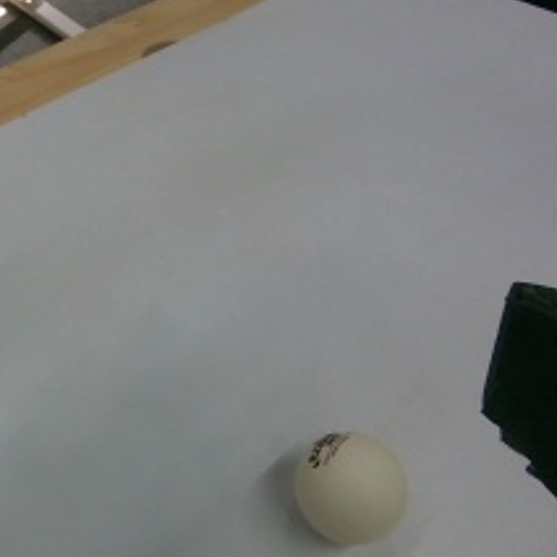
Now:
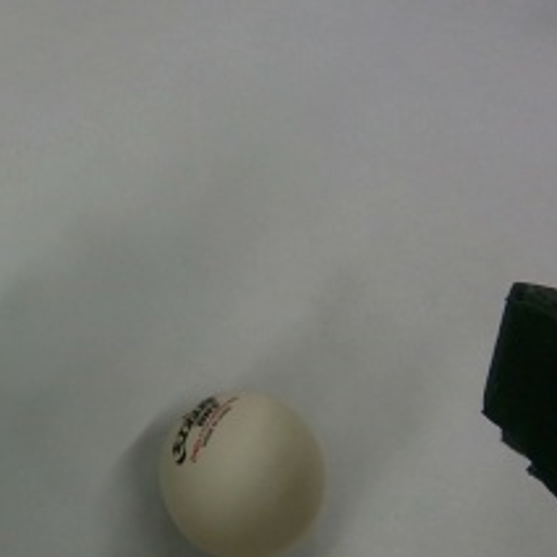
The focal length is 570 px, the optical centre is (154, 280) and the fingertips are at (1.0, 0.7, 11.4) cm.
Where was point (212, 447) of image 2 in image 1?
[337, 458]
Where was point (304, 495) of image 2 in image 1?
[394, 500]
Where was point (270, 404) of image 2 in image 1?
[373, 441]
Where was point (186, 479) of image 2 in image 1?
[317, 478]
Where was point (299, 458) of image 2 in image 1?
[392, 475]
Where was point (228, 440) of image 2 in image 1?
[347, 455]
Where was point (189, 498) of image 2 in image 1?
[319, 489]
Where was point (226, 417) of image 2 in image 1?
[345, 442]
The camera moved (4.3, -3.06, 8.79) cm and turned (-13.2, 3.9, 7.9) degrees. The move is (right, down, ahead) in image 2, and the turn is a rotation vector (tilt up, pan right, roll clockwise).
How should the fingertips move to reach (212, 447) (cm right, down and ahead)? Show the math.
Same point in image 1: (337, 458)
Lens distortion: small
Corrected for the turn = (337, 458) rotated by (13.2, -3.9, -7.9) degrees = (301, 297)
Parallax in y = 297 - 447 = -150 px
Pixels from centre = 297 - 280 = 17 px
Depth = (focal length · move down - pixels from centre · move ahead) / parallax = (570 · (-3.06) - 17 · 8.79) / (-150) = (-1744.2 - 149.43) / (-150) = -1893.63 / (-150) = 12.6 cm
Right of the camera = (x - centre x) · depth / focal length = (212 - 154) · 12.6 / 570 = 1.3 cm
Down from the camera = (y - centre y) · depth / focal length = (447 - 280) · 12.6 / 570 = 3.7 cm
From the fingertips = (right, down, depth) - fingertips = (1.3, 3.7, 12.6) - (1.0, 0.7, 11.4) = (0.3, 3.0, 1.2) cm
Between the fingers? no
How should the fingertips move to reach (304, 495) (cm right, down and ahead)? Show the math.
Same point in image 1: (394, 500)
Lens distortion: small
Corrected for the turn = (394, 500) rotated by (13.2, -3.9, -7.9) degrees = (355, 327)
Parallax in y = 327 - 495 = -168 px
Pixels from centre = 327 - 280 = 47 px
Depth = (focal length · move down - pixels from centre · move ahead) / parallax = (570 · (-3.06) - 47 · 8.79) / (-168) = (-1744.2 - 413.13) / (-168) = -2157.33 / (-168) = 12.8 cm
Right of the camera = (x - centre x) · depth / focal length = (304 - 154) · 12.8 / 570 = 3.4 cm
Down from the camera = (y - centre y) · depth / focal length = (495 - 280) · 12.8 / 570 = 4.8 cm
From the fingertips = (right, down, depth) - fingertips = (3.4, 4.8, 12.8) - (1.0, 0.7, 11.4) = (2.4, 4.1, 1.4) cm
Between the fingers? no
